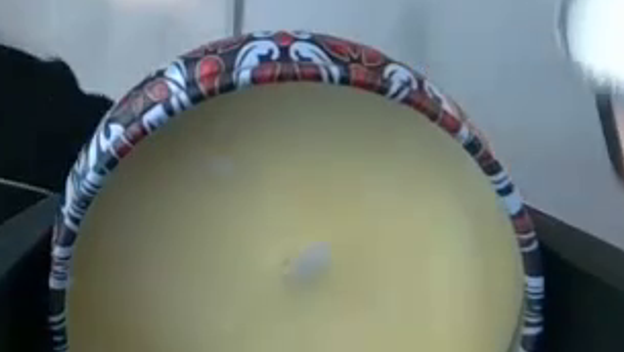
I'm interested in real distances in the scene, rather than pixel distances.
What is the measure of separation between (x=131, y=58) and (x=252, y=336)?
10.121ft

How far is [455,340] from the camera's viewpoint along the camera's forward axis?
0.312 ft

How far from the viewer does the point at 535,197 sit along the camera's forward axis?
1.346 meters

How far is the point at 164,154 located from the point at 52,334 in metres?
0.029

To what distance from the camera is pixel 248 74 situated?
0.256ft

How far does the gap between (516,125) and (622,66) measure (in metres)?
1.225

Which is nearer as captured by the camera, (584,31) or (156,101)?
(156,101)

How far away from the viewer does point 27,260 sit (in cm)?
7.9

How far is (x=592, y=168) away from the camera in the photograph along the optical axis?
4.179 feet

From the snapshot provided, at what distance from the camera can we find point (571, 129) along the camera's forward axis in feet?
4.302

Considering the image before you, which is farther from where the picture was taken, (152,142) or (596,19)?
(596,19)

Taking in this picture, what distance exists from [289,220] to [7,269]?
0.121 ft

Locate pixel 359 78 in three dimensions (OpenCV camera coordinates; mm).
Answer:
(5, -12, 80)

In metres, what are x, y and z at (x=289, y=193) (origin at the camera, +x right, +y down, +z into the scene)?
(-0.003, 0.002, 0.090)

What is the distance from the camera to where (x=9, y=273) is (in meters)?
0.074

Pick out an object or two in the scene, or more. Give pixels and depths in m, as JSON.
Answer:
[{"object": "patterned tin candle", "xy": [297, 265], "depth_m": 0.093}]

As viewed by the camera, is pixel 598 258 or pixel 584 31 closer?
pixel 598 258

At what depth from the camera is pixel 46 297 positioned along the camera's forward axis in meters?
0.085
